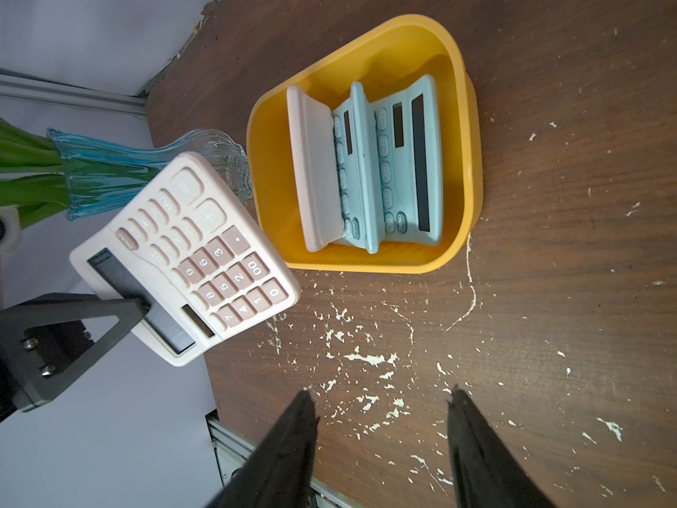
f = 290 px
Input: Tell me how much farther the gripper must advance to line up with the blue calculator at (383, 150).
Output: 19.7 centimetres
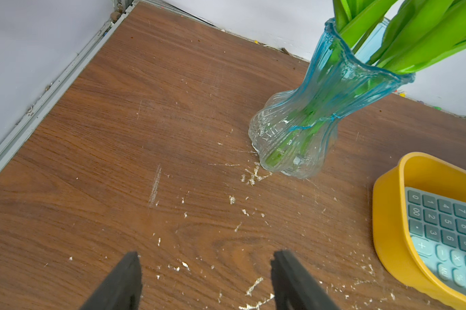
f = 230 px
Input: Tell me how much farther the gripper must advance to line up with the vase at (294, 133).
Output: 18.5 centimetres
